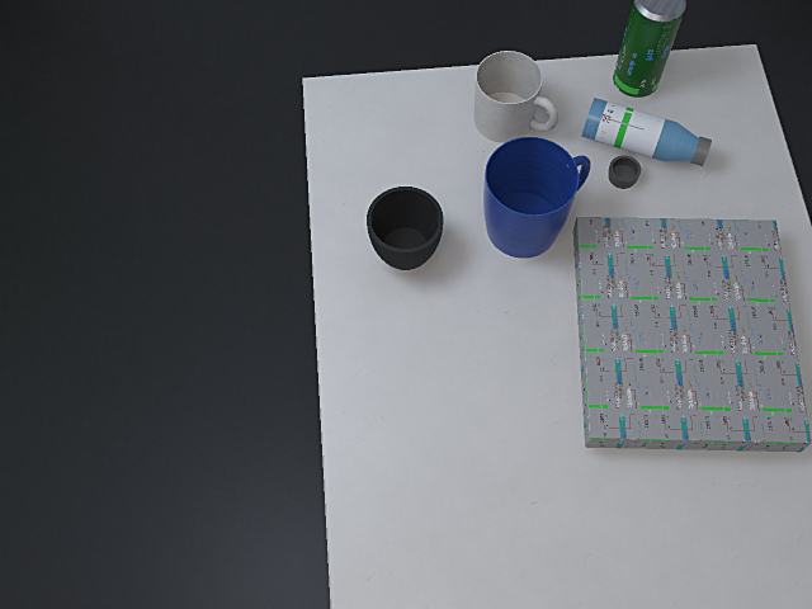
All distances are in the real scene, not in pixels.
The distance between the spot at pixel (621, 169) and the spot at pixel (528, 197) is 11.1 centimeters.
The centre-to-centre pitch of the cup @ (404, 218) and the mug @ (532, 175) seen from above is 12.8 centimeters.
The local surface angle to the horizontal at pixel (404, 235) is 1°.
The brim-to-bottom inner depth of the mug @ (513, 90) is 6.8 centimeters.
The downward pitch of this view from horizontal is 64°.
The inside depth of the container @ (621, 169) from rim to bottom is 1.2 centimeters.
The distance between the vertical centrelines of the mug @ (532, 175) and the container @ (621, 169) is 13.0 centimeters.
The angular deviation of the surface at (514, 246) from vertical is 7°.
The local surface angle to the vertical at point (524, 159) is 3°.
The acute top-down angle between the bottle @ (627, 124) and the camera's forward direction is 68°.
